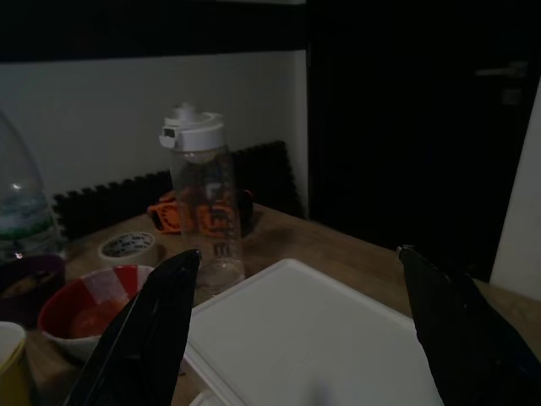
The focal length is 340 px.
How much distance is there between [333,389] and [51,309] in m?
0.318

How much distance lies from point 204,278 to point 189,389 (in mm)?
146

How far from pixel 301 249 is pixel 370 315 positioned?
219 millimetres

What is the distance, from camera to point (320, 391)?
0.921 ft

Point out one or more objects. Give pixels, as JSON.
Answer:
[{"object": "white lid", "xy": [313, 330]}]

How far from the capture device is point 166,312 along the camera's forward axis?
7.9cm

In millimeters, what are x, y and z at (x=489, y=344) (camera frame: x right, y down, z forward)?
(42, 28, 66)

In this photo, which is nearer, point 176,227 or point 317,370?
point 317,370

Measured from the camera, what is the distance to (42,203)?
56.0 cm

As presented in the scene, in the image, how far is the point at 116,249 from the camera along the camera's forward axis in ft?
1.730

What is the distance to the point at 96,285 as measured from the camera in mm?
428

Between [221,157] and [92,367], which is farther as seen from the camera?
[221,157]

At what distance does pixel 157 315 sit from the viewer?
7.5 cm

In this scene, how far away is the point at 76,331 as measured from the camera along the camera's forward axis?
38.2 centimetres

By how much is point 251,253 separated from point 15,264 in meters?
0.338

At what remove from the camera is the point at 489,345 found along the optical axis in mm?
66

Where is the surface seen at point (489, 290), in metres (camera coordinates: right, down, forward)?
(0.301, 0.126, 0.470)
